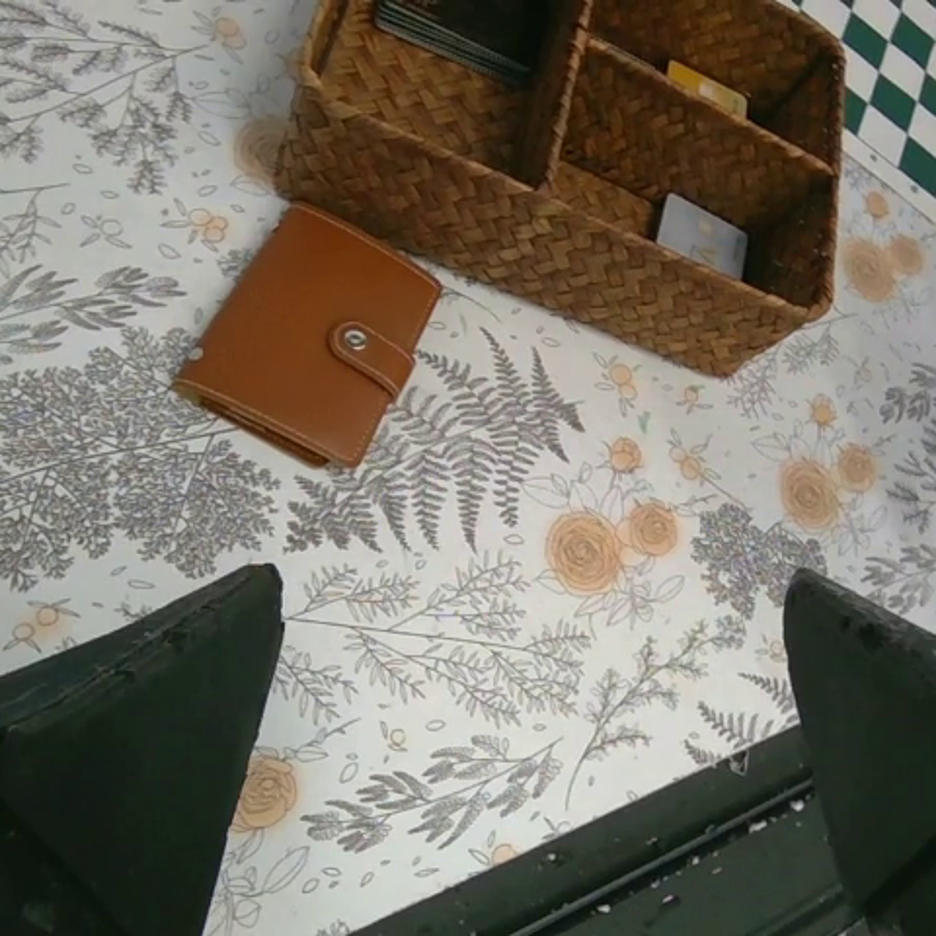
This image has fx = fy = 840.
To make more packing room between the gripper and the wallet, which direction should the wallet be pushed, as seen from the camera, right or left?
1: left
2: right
1
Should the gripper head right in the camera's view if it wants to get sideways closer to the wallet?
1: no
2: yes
1
